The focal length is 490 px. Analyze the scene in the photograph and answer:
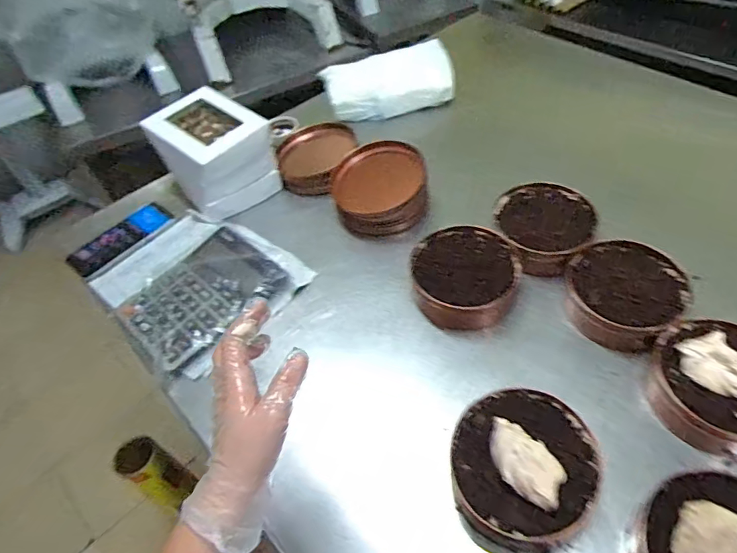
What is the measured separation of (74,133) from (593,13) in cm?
213.6

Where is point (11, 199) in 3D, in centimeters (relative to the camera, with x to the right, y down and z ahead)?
(-126.7, -27.4, 187.4)

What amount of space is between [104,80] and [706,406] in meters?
1.980

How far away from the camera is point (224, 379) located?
39.2cm

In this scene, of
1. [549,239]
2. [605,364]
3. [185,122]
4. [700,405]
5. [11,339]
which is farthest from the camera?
[11,339]

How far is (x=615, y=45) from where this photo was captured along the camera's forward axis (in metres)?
2.103

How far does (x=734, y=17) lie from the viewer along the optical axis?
181.2 cm

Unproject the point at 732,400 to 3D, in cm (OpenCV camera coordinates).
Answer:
(39.7, 13.6, 49.5)

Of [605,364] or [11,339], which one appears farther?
[11,339]

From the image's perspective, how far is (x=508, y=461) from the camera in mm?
453

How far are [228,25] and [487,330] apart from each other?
1805 millimetres

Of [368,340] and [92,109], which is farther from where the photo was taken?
[92,109]

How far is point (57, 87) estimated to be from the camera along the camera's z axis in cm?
168.9

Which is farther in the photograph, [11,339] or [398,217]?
[11,339]

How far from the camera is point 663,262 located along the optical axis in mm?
625

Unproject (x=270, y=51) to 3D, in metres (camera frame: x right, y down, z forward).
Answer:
(-0.396, -0.926, 2.051)

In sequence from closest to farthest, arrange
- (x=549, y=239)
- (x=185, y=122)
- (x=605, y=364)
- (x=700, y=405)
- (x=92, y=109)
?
1. (x=700, y=405)
2. (x=605, y=364)
3. (x=549, y=239)
4. (x=185, y=122)
5. (x=92, y=109)

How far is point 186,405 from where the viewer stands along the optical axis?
64.5 cm

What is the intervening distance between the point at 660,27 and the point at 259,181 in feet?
6.761

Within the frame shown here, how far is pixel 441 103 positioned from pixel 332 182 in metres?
0.329

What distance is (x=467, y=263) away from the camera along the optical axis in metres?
0.673

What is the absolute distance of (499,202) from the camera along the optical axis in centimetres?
73.5

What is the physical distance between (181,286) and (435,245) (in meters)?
0.372
